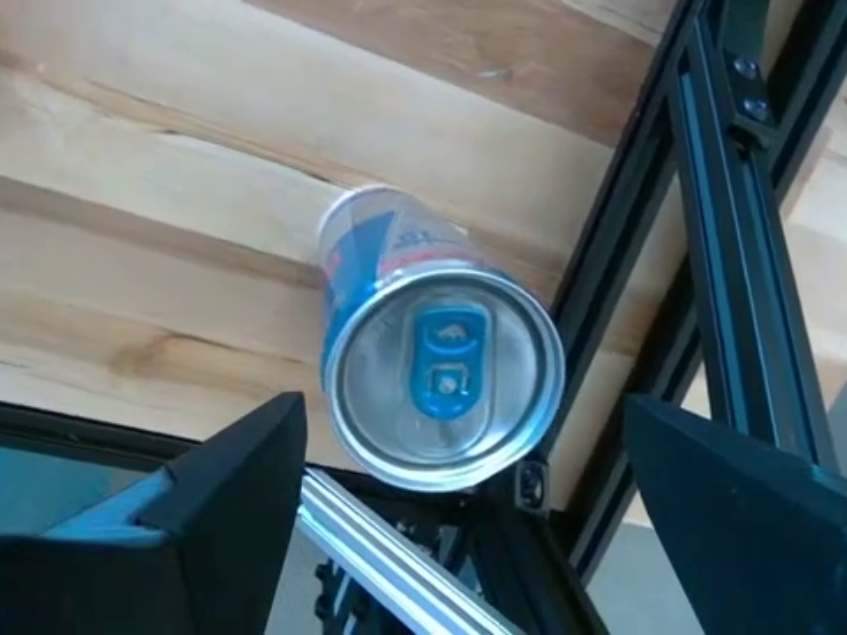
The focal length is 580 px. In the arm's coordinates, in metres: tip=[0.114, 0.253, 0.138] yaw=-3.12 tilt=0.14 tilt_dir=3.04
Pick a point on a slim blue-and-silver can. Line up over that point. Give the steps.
Slim blue-and-silver can: at (443, 351)
Spot straight below the gripper: (463, 376)
Error right in the image ~ -0.005 m
Error up in the image ~ 0.006 m
Image right, in the arm's axes = (cos(yaw), sin(yaw)) = (cos(-3.12), sin(-3.12)) = (-1.000, -0.022)
Image up, in the arm's axes = (-sin(yaw), cos(yaw)) = (0.022, -1.000)
Move = error right * image right + error up * image up = -0.005 * (-1.000, -0.022) + 0.006 * (0.022, -1.000) = (0.005, -0.006) m
New position = tip + move = (0.114, 0.253) + (0.005, -0.006) = (0.119, 0.247) m
Distance to move = sqrt(0.005**2 + (-0.006)**2) = 0.008 m
Already lined up (within 0.02 m)? 0.008 < 0.02, so yes
